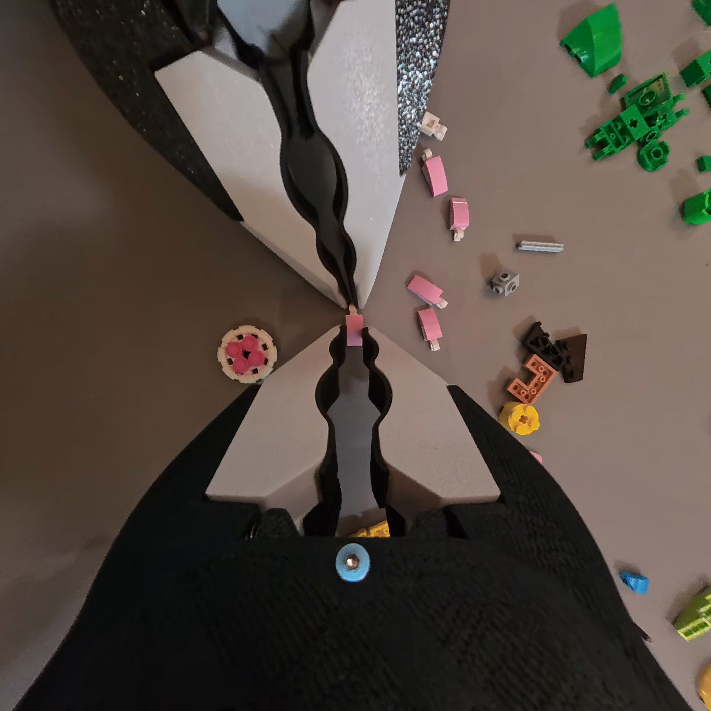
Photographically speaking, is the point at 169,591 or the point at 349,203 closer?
the point at 169,591

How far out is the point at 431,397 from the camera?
91 millimetres

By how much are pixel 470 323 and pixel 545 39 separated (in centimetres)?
15.6

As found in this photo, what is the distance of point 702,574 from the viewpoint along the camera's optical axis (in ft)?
0.560

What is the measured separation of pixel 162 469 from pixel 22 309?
0.104 m

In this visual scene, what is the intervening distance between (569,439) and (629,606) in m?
0.102

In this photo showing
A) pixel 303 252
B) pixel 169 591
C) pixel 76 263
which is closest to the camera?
pixel 169 591

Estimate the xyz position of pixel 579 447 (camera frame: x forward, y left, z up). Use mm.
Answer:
(166, -124, -51)

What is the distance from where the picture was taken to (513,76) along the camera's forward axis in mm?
158

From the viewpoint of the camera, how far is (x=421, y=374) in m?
0.101

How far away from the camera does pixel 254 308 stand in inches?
6.07

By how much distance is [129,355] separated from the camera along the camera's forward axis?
0.151 meters

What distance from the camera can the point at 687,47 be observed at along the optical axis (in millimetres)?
163

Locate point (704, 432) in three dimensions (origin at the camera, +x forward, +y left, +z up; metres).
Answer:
(0.169, -0.198, -0.044)

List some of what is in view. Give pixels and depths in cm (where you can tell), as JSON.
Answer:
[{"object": "pink brick", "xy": [354, 333]}, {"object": "cream clip", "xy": [351, 309], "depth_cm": 15.0}]

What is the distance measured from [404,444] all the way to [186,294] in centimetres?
13.5

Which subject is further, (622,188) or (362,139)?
(622,188)

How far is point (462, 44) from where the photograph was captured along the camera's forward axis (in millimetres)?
156
